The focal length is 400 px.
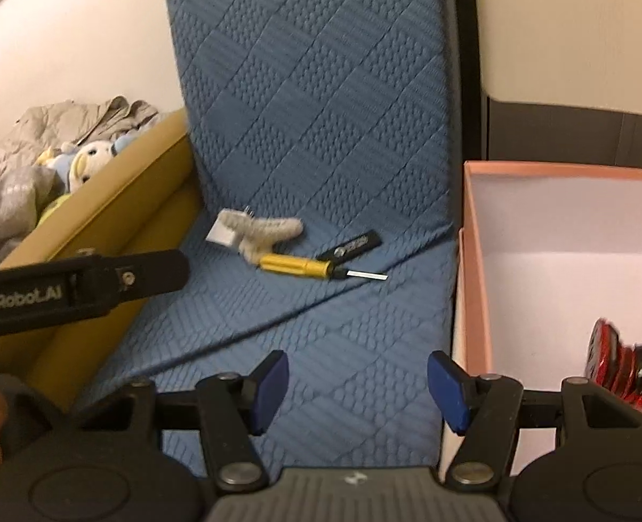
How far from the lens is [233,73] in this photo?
16.77 inches

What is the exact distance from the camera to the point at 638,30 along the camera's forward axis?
242mm

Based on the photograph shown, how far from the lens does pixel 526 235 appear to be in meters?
0.377

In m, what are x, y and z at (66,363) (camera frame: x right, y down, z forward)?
(-0.268, 0.103, 0.342)

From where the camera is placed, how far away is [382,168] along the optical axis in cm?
42.7

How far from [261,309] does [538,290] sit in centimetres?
28.6

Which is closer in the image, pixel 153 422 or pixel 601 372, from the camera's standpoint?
pixel 153 422

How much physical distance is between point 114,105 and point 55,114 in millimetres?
224

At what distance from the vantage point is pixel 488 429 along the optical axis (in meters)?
0.067

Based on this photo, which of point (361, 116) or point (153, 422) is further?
point (361, 116)

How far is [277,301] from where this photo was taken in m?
0.417

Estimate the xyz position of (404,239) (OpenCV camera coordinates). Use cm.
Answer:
(9.7, -2.5, 45.0)

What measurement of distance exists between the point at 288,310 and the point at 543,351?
0.820 feet

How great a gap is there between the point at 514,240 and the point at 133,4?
3.501 ft

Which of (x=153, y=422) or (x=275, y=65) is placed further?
(x=275, y=65)

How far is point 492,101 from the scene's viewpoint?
352mm

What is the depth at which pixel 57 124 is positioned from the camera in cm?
91.0

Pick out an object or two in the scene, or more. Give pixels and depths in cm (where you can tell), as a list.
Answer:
- yellow screwdriver (298, 265): 43.5 cm
- red-and-black toy (628, 361): 21.2 cm
- white plug block (225, 234): 47.2 cm
- pink open box (474, 286)
- blue quilted mat (309, 148): 44.1 cm
